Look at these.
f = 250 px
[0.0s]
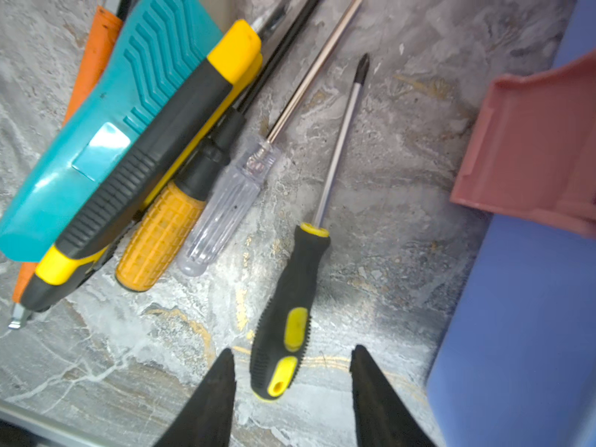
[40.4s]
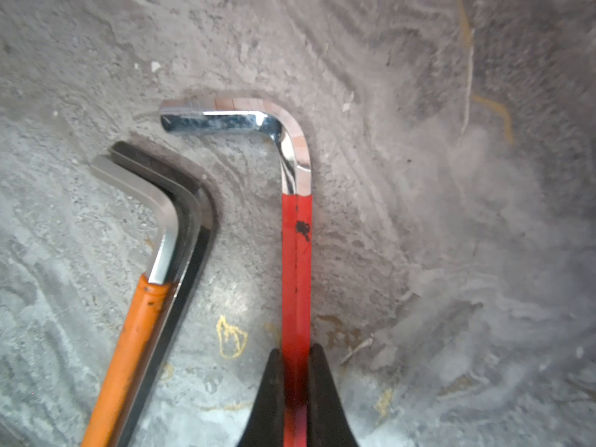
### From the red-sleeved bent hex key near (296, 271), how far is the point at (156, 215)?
6 centimeters

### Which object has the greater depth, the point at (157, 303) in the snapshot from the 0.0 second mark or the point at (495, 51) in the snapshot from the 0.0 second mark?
The point at (157, 303) in the snapshot from the 0.0 second mark

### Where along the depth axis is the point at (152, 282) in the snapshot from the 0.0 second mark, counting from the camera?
12 centimeters

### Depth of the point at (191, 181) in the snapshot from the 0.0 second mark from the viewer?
11 centimeters

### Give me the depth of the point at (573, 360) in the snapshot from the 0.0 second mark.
7 centimeters

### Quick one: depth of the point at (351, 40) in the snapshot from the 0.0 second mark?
11 centimeters

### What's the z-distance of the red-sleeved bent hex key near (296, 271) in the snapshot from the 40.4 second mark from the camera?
9 centimeters

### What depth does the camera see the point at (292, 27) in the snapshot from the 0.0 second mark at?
11 centimeters

